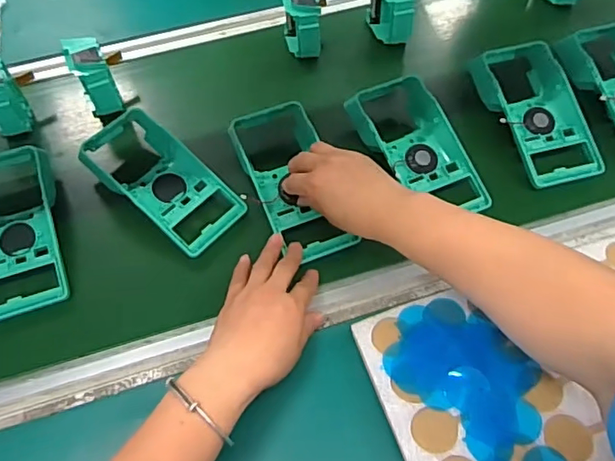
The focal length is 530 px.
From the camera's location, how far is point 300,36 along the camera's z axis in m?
0.657

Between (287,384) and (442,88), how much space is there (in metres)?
0.414

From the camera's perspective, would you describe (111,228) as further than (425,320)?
Yes

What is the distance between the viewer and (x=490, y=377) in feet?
1.387

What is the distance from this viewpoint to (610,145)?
598 millimetres

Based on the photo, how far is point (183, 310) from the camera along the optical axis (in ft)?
1.683

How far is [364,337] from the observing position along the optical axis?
0.450 m

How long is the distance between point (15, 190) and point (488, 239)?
0.504m

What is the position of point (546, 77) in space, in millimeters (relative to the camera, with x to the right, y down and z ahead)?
(282, -180, 629)

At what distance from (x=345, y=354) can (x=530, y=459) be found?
15.9 cm

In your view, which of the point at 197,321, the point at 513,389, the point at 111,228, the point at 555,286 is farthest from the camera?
the point at 111,228

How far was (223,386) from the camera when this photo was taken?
374 millimetres

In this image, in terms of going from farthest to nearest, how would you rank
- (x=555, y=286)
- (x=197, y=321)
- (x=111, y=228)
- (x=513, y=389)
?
(x=111, y=228)
(x=197, y=321)
(x=513, y=389)
(x=555, y=286)

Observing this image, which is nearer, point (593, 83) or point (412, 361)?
point (412, 361)

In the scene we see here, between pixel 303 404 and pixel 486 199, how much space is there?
0.916 feet

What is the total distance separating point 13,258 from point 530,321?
469mm

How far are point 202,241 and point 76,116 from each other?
27.5 cm

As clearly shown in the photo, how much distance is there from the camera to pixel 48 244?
52.4cm

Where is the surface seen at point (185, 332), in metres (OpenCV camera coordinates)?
(-0.113, 0.095, 0.490)

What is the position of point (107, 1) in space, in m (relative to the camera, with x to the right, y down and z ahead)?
(-0.298, -0.342, 0.791)

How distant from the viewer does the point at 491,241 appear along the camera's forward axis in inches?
15.52

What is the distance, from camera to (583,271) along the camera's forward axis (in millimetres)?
359

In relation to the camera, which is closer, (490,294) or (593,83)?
(490,294)
